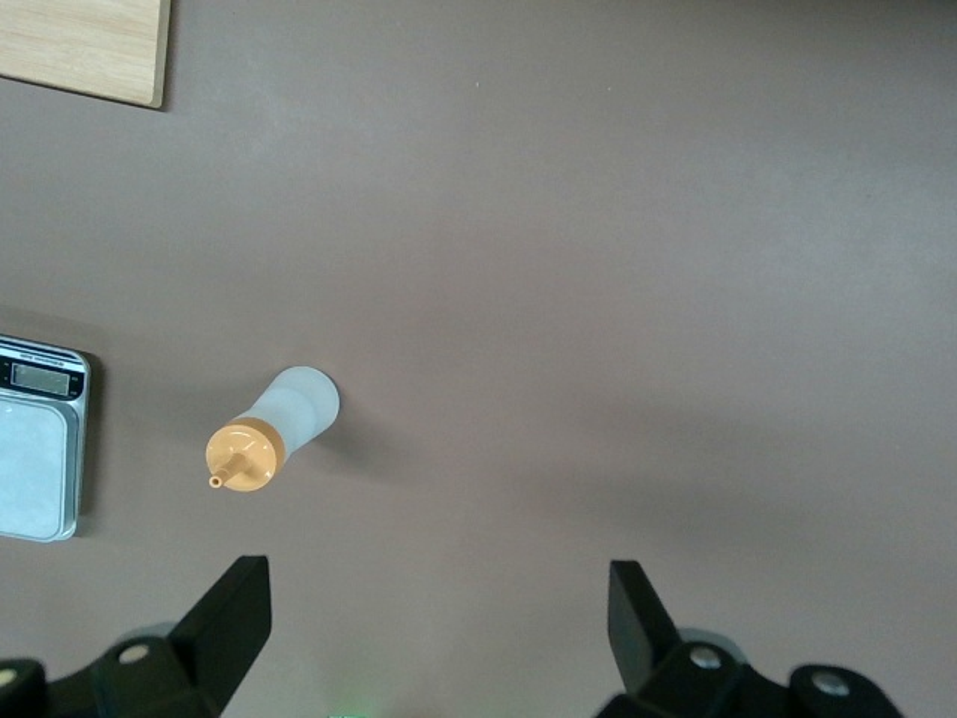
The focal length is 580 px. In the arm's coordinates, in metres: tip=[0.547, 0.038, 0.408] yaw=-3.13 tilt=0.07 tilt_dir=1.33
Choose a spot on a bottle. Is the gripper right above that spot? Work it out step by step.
Bottle: at (247, 452)
Spot straight below the gripper: (473, 346)
Gap right in the image ≈ -0.164 m
Gap up in the image ≈ -0.051 m
Image right, in the arm's axes = (cos(yaw), sin(yaw)) = (cos(-3.13), sin(-3.13)) = (-1.000, -0.012)
Image up, in the arm's axes = (-sin(yaw), cos(yaw)) = (0.012, -1.000)
Move = gap right × image right + gap up × image up = -0.164 × (-1.000, -0.012) + (-0.051) × (0.012, -1.000) = (0.163, 0.053) m
New position = tip + move = (0.547, 0.038) + (0.163, 0.053) = (0.710, 0.091) m
Length of the move = √(0.163² + 0.053²) = 0.171 m
Lined up (within 0.02 m)? 0.171 ≥ 0.02, so no
